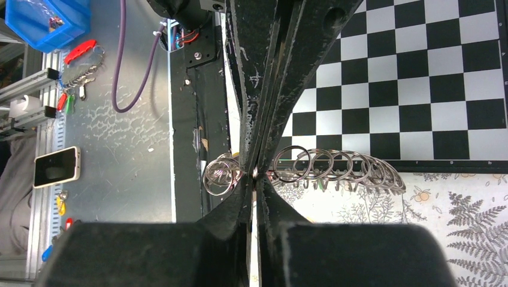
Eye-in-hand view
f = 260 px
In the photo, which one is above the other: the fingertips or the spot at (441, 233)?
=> the fingertips
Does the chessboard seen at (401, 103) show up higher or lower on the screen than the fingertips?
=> higher
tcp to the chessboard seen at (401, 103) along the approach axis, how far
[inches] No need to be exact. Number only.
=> 7
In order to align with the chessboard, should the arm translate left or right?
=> right
